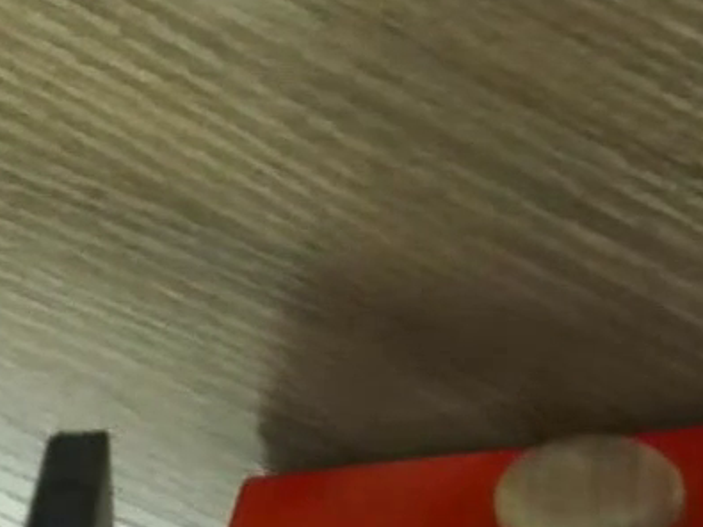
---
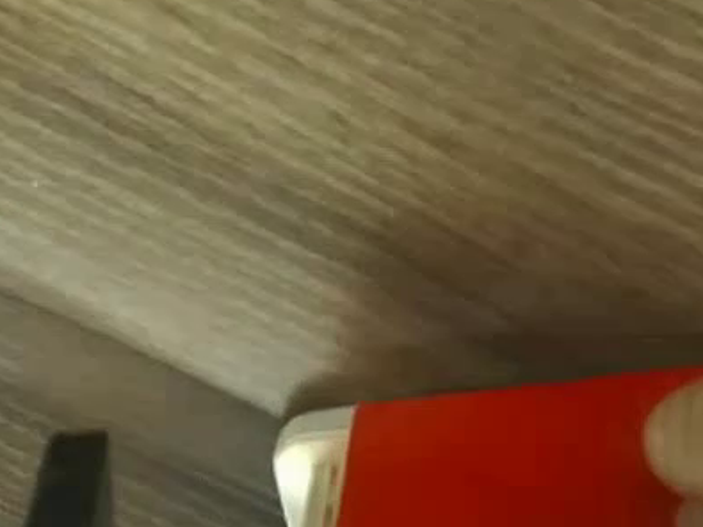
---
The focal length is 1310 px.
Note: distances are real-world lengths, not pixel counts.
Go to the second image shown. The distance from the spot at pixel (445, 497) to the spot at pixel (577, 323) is four centimetres.
